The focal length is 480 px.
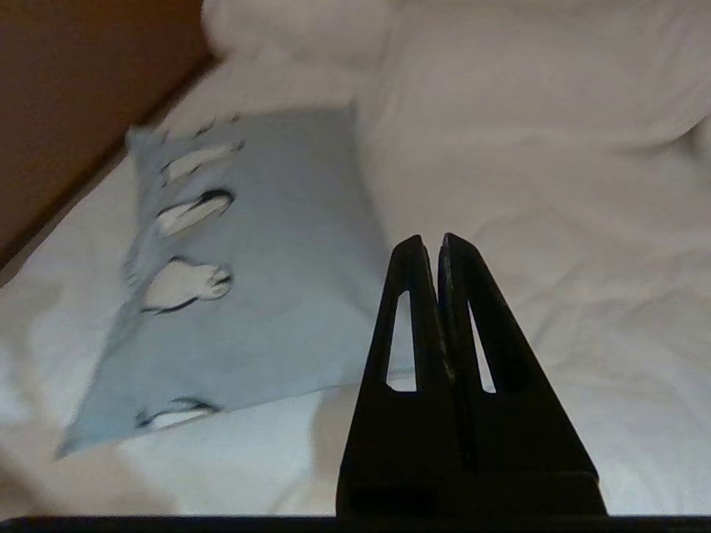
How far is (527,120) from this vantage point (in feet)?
2.93

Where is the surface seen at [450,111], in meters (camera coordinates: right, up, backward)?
(0.184, 0.299, -0.910)

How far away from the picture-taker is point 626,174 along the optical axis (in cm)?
82.8

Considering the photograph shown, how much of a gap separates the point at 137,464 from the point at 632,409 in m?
0.58

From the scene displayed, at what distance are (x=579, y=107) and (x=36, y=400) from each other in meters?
0.97

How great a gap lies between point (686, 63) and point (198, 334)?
933 mm

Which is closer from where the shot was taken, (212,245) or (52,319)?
(212,245)

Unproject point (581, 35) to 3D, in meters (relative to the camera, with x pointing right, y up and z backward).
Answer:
(0.426, 0.438, -0.863)

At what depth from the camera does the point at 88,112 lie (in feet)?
5.99

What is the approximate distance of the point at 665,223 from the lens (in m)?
0.73

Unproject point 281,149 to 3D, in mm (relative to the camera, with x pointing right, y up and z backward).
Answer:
(-97, 156, -655)

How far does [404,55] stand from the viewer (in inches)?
37.55

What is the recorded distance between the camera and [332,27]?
1.09 meters

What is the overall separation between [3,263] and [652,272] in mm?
1777

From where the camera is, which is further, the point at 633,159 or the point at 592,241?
the point at 633,159

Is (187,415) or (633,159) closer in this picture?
(187,415)

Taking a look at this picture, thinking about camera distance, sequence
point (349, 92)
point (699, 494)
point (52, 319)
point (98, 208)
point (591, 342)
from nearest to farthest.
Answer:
point (699, 494) < point (591, 342) < point (52, 319) < point (98, 208) < point (349, 92)

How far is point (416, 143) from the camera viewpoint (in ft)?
3.03

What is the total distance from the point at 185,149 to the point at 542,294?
548 mm

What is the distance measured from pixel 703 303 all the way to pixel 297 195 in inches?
22.43

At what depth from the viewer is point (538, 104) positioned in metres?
0.88

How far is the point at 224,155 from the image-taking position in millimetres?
654

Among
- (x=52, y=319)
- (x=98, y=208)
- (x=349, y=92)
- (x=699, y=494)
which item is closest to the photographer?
(x=699, y=494)
